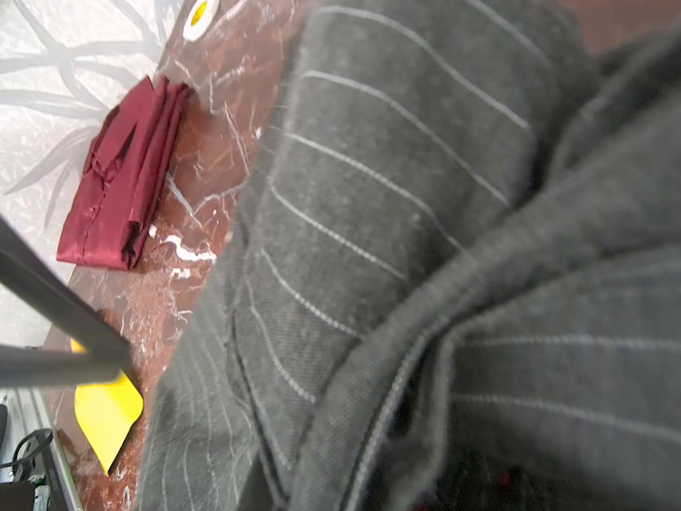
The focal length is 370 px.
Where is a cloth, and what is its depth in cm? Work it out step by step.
Location: (147, 113)
Endpoints: (93, 265), (153, 85)
Span in pixels = sqrt((153 - 93)^2 + (265 - 85)^2) = 190 px
Actual span: about 23.4 cm
Depth = focal length * actual span / span in pixels = 370 * 23.4 / 190 = 45.6 cm
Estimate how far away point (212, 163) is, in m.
0.38
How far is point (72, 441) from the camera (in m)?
0.39
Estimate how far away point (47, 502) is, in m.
0.36
